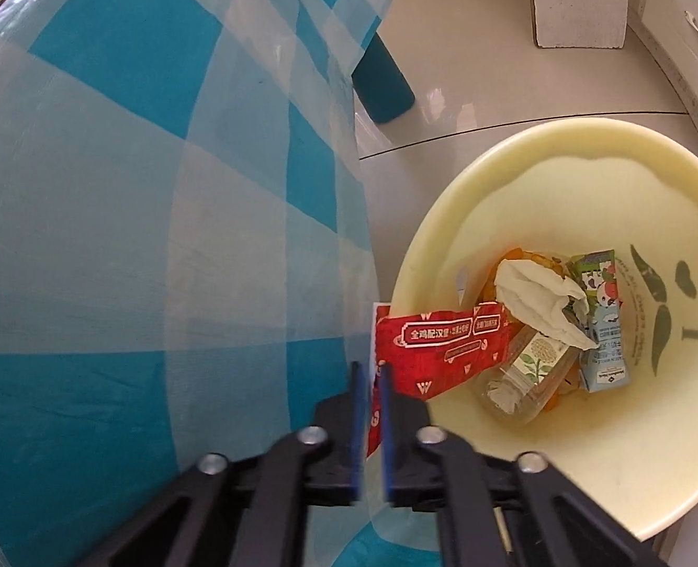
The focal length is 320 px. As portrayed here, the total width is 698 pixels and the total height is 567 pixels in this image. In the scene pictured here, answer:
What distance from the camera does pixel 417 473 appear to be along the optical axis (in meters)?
0.066

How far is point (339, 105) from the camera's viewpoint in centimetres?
19.6

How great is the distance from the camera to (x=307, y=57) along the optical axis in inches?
5.93

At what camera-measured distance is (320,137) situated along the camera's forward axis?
0.518 feet

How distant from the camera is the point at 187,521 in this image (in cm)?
4.8

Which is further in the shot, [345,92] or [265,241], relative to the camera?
[345,92]

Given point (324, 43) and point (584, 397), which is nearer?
point (324, 43)

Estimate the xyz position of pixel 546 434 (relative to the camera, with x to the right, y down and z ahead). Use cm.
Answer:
(15.8, 12.2, 20.3)

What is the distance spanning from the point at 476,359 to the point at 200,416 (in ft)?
0.456

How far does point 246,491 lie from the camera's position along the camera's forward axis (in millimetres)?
64

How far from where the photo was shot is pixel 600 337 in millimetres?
198

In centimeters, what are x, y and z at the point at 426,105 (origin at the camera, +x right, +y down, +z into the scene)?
(11.1, -27.0, 42.3)

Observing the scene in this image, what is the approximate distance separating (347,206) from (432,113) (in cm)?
33.6

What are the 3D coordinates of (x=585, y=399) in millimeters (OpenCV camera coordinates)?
(207, 102, 213)

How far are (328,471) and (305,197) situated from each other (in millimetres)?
107

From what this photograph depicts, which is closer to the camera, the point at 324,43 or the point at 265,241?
the point at 265,241

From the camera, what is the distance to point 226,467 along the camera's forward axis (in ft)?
0.217

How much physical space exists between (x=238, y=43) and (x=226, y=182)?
5.9cm

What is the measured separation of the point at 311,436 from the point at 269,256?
0.061 meters

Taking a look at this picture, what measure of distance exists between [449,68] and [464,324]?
1.505 feet

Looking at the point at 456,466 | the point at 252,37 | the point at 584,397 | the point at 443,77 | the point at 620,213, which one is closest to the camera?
the point at 456,466

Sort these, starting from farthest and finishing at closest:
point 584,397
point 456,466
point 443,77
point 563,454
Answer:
point 443,77 → point 584,397 → point 563,454 → point 456,466

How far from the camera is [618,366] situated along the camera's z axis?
18.9cm
